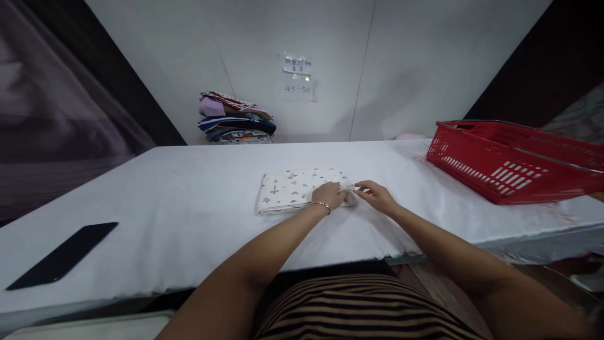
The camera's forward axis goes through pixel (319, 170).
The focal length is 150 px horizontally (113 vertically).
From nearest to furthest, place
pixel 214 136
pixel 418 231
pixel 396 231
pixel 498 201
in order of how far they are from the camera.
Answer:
pixel 418 231 < pixel 396 231 < pixel 498 201 < pixel 214 136

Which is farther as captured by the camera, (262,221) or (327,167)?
(327,167)

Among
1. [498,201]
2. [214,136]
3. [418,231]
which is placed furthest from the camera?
[214,136]

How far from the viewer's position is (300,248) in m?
0.353

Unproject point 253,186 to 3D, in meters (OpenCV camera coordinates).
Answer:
(-0.234, 0.075, 0.516)

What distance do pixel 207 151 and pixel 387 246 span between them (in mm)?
1019

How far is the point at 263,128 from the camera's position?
3.349 feet

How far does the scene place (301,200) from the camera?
17.34 inches

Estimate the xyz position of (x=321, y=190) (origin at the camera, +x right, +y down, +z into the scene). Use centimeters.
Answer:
(0.3, 7.5, 41.9)

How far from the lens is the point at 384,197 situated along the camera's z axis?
1.209 ft

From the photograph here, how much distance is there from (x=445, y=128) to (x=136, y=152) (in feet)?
7.154

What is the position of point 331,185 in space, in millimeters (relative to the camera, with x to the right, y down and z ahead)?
(33, 57, 430)

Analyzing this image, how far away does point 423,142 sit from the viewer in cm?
101.0

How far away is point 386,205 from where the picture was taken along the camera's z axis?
360 mm

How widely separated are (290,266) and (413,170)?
2.230 feet

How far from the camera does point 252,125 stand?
0.984 m

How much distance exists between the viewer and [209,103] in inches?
35.18

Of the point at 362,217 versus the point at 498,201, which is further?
the point at 498,201

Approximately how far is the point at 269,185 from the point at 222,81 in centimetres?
106.7

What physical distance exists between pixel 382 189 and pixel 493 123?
2.604 feet

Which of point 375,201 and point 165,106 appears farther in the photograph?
point 165,106

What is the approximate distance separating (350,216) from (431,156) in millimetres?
620

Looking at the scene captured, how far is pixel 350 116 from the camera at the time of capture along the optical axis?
1.447 metres
